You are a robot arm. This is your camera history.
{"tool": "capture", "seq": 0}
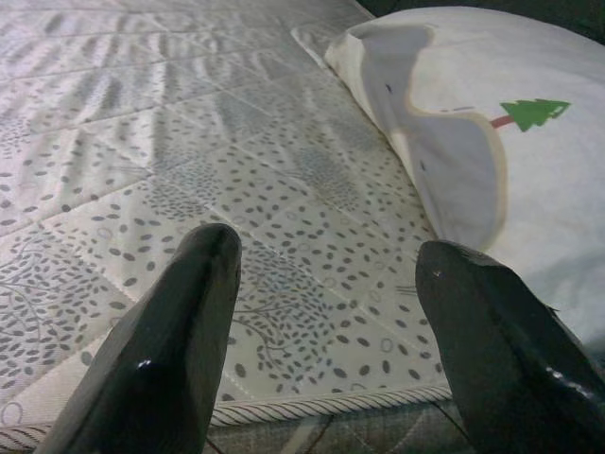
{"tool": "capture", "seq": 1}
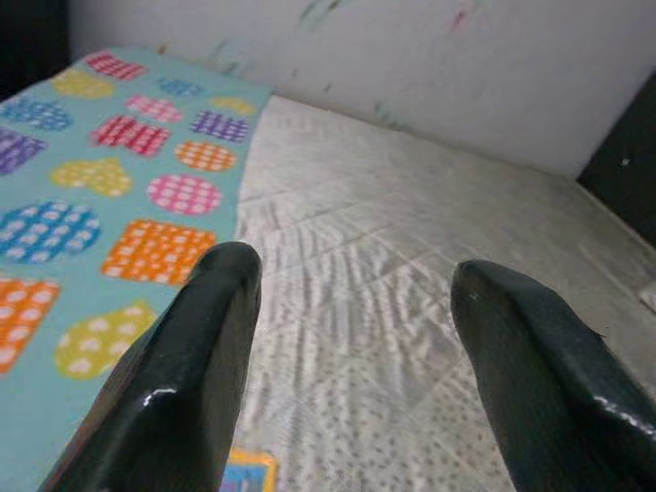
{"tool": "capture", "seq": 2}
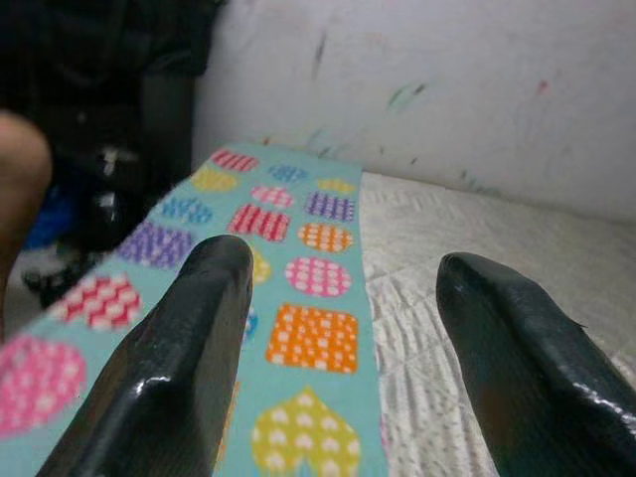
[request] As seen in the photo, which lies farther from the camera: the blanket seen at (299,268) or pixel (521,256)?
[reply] Pixel (521,256)
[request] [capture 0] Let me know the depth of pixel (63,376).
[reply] 0.194 metres
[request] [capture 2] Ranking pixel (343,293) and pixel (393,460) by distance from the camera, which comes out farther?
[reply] Pixel (343,293)
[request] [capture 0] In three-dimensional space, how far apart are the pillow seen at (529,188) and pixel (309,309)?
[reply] 0.189 metres
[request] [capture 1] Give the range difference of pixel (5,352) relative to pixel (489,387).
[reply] 0.339 metres
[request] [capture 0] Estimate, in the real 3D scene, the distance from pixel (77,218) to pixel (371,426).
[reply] 0.242 metres
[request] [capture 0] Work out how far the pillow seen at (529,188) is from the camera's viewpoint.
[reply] 0.291 metres
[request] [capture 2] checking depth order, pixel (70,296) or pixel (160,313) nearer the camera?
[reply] Pixel (160,313)
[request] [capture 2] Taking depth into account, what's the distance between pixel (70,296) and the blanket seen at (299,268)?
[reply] 0.383 metres
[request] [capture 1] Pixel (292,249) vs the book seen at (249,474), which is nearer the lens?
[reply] The book seen at (249,474)
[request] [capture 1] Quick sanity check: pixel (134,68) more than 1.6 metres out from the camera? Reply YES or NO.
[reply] NO
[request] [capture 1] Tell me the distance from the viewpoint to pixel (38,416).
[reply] 0.384 metres
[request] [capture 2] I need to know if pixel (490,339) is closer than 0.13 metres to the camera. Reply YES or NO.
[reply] YES
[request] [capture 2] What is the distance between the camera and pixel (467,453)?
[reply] 0.495 metres
